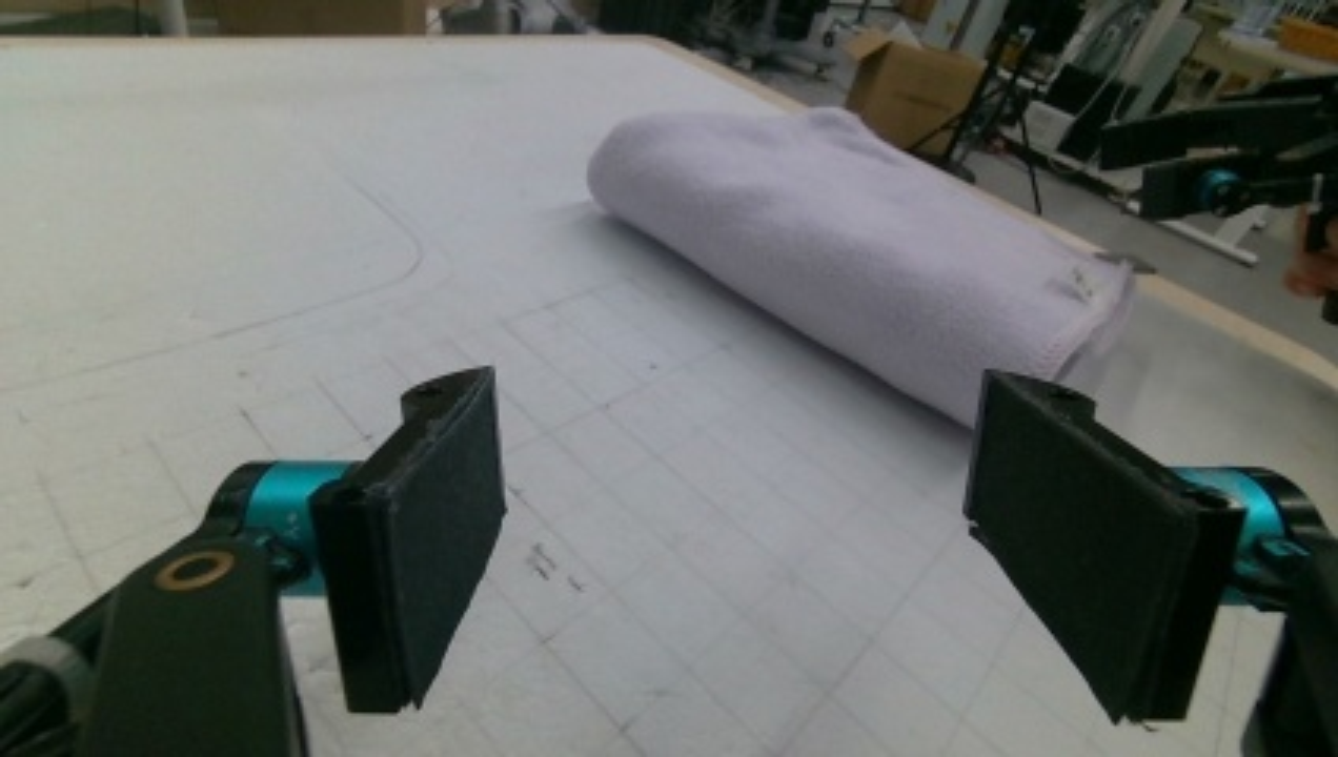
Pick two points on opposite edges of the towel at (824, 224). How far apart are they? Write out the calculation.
Physical size: about 17.9 cm
Edges: (637, 121), (1074, 362)
Size in the image = sqrt((1074 - 637)^2 + (362 - 121)^2) = 499 px
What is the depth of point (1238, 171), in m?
0.281
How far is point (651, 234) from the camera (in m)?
0.276
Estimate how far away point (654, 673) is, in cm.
14.3
